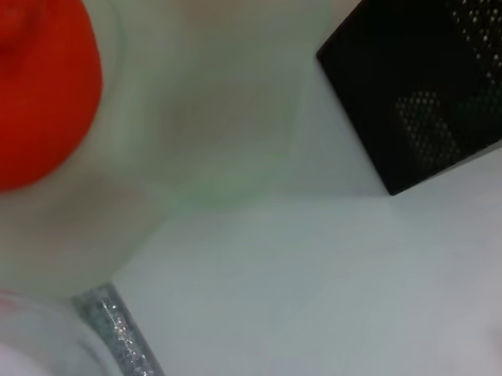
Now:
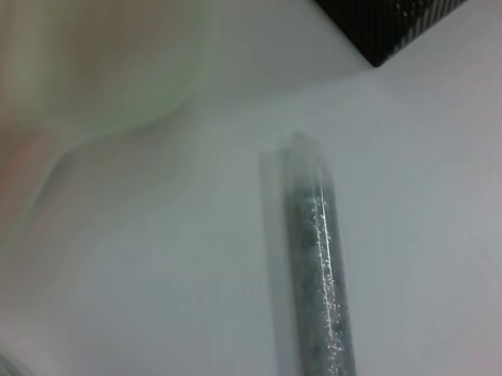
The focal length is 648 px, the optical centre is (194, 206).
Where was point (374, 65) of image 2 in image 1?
[391, 194]
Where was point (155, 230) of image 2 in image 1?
[195, 282]
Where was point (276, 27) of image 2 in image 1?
[323, 143]
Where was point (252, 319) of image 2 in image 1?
[257, 373]
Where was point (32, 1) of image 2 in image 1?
[140, 74]
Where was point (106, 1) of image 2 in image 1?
[198, 90]
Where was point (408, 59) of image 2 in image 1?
[418, 195]
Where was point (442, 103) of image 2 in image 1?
[436, 237]
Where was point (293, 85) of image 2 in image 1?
[326, 193]
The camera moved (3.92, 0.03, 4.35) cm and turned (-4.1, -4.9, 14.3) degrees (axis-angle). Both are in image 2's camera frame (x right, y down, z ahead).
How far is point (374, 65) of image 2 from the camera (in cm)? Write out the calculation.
Same point in image 1: (391, 194)
Lens distortion: small
Without the rotation = (391, 194) rotated by (4.1, 4.9, -14.3) degrees = (439, 90)
Disparity in x = 439 - 374 = 65 px
Pixels from centre = 439 - 194 = 245 px
Depth = (focal length × move right - pixels from centre × move ahead) / disparity = (648 × 3.92 - 245 × 4.35) / 65 = (2540.16 - 1065.75) / 65 = 1474.41 / 65 = 22.7 cm
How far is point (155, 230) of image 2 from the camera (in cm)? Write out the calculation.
Same point in image 1: (195, 282)
Lens distortion: small
Without the rotation = (195, 282) rotated by (4.1, 4.9, -14.3) degrees = (263, 227)
Disparity in x = 263 - 155 = 108 px
Pixels from centre = 263 - 194 = 69 px
Depth = (focal length × move right - pixels from centre × move ahead) / disparity = (648 × 3.92 - 69 × 4.35) / 108 = (2540.16 - 300.15) / 108 = 2240.01 / 108 = 20.7 cm
